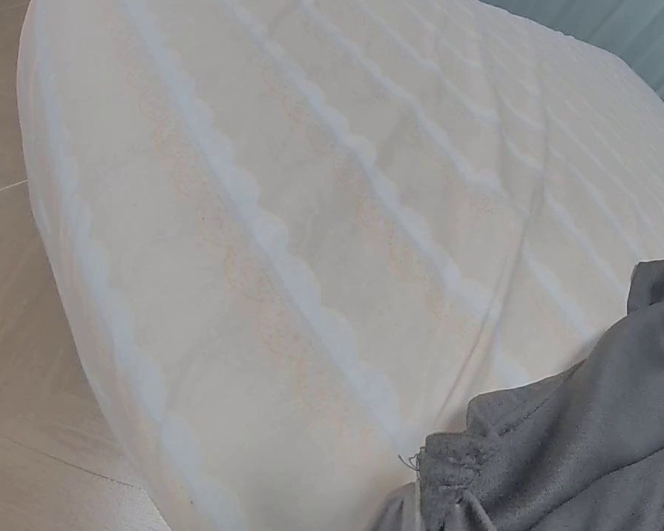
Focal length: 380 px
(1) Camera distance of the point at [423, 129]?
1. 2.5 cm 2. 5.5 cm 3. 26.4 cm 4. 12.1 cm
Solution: 3. 26.4 cm
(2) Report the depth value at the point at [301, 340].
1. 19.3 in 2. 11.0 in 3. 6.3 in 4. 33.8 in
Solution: 3. 6.3 in
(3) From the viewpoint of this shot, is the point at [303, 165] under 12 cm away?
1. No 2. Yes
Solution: 1. No
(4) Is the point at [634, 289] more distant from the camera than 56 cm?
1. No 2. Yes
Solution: 1. No
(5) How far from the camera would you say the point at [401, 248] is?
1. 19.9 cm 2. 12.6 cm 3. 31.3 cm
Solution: 1. 19.9 cm
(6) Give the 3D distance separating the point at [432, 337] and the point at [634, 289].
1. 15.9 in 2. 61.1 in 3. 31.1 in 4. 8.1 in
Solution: 4. 8.1 in
